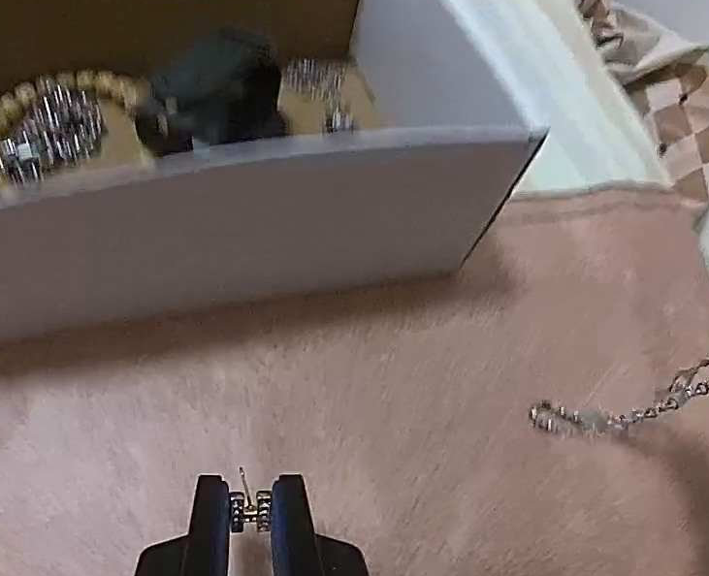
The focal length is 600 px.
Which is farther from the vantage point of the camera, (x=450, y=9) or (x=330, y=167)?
(x=450, y=9)

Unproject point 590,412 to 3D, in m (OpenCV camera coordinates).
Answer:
(0.084, 0.042, 0.196)

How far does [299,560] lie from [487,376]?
0.390ft

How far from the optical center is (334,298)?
195 millimetres

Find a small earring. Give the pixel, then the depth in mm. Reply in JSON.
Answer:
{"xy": [248, 510], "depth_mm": 127}

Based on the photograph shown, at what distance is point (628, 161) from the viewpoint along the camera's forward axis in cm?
26.9

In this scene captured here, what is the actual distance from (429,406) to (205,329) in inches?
2.91

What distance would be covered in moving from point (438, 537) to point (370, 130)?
15.4 cm

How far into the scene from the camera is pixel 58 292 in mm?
147

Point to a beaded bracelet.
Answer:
(9,125)

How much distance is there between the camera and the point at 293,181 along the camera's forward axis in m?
0.138

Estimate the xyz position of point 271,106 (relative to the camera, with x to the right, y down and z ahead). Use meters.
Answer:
(-0.028, -0.066, 0.207)

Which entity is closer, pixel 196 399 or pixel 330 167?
pixel 330 167

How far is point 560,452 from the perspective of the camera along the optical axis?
185 millimetres

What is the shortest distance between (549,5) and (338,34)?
0.158m

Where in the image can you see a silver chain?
(639, 406)

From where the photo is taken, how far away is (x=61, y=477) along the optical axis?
0.147 metres

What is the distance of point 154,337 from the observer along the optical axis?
0.572ft

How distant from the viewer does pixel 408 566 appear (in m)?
0.157

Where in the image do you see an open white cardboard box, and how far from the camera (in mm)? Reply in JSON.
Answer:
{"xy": [183, 251], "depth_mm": 150}

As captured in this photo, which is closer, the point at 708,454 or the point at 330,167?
the point at 330,167
